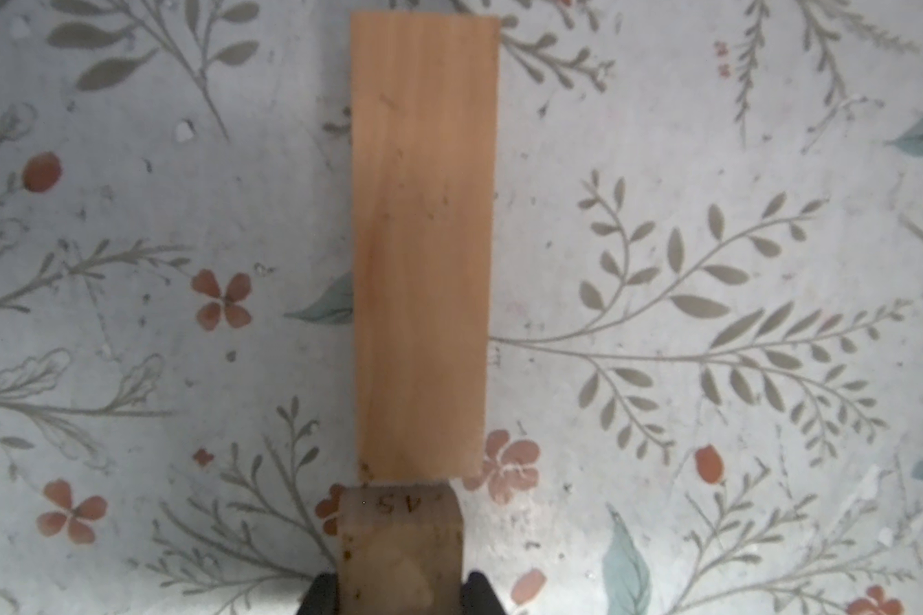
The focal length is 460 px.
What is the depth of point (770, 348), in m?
0.100
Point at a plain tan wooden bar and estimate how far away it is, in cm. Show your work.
Position in the image: (421, 59)
Opposite edges: (354, 247), (490, 246)
Apparent size = √((490 - 354)² + (247 - 246)²) = 136 px
True size ≈ 2.3 cm
Depth = focal length × true size / apparent size = 460 × 2.3 / 136 = 7.8 cm
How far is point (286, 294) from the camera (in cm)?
9.1
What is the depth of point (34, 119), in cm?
8.3
